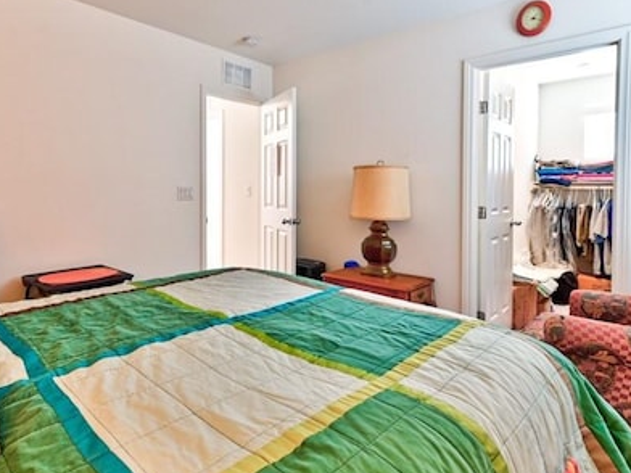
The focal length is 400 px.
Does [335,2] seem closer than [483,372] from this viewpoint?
No

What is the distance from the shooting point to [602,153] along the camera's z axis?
4.83 meters

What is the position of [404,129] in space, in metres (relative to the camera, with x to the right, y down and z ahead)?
(0.68, -0.89, 3.37)

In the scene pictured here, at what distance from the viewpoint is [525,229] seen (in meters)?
5.09

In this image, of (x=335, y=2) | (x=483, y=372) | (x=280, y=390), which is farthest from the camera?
(x=335, y=2)

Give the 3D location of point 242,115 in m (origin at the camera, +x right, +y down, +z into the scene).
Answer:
(-0.89, -1.44, 4.48)

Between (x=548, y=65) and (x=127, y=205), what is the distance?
426 centimetres

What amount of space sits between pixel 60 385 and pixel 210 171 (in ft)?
14.5

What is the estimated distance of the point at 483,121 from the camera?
3.14 metres

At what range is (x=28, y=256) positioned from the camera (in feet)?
7.42

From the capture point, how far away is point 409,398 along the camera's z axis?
0.97 m

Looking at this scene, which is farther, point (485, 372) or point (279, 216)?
point (279, 216)

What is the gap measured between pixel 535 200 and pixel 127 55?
15.1 ft

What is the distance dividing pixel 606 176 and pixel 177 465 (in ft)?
16.7

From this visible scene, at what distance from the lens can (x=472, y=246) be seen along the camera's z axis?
322cm

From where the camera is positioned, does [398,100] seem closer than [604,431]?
No

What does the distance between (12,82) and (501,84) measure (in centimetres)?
353

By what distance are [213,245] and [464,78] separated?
3.49m

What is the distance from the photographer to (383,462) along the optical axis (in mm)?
760

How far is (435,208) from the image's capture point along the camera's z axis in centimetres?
333

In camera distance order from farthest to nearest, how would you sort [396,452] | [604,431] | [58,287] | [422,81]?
[422,81] > [58,287] > [604,431] > [396,452]

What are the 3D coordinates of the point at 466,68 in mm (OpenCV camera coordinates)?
(1046, -1243, 3059)

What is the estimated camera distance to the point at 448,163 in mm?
3228
